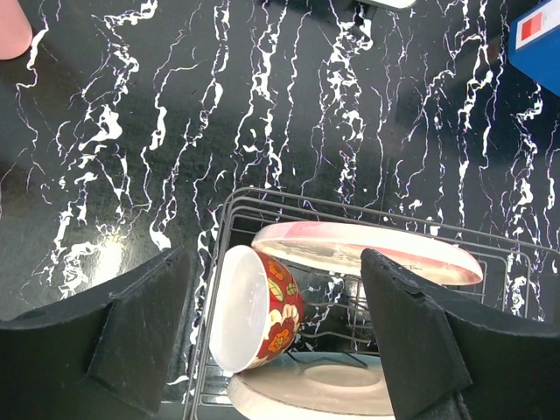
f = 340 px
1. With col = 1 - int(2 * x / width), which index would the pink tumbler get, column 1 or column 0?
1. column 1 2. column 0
1
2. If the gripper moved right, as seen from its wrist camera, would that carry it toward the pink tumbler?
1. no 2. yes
1
